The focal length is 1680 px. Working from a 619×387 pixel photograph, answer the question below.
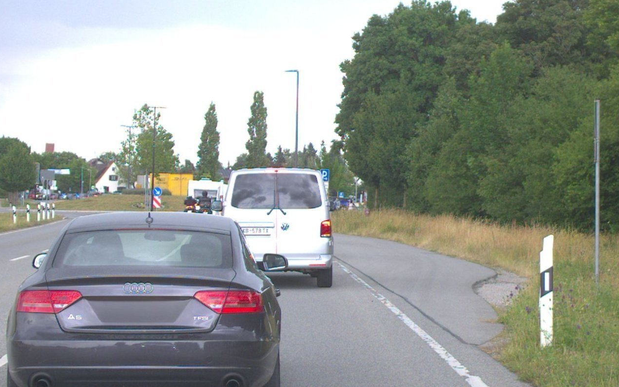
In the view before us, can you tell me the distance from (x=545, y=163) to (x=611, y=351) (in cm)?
4775

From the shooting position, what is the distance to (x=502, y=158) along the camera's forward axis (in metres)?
64.2

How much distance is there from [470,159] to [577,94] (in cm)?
664

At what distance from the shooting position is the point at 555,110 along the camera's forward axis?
2261 inches

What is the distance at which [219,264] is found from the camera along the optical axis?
35.5 ft

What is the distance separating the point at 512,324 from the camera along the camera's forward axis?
67.2 ft

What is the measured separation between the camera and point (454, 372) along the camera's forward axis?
584 inches

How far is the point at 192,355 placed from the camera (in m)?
10.3

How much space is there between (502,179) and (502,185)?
952mm

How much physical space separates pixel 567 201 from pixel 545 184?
13.2 ft

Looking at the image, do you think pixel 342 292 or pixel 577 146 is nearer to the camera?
pixel 342 292

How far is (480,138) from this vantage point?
6874cm

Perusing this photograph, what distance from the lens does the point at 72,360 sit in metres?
10.3

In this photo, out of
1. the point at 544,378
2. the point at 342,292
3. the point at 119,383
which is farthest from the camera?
the point at 342,292

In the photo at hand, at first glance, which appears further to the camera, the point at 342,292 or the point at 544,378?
the point at 342,292

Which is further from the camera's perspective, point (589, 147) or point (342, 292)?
point (589, 147)

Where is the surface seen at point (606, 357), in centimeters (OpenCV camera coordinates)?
(270, 149, 1526)

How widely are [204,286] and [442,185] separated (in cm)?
6762

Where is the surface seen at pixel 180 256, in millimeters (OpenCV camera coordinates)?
(-829, 399, 10779)

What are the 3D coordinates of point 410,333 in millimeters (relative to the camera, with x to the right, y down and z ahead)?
(1139, 1564, 18910)

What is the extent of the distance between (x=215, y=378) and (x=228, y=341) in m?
0.24

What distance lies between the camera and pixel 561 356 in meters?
15.8

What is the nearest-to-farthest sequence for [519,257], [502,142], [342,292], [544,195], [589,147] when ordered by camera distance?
[342,292], [519,257], [589,147], [544,195], [502,142]
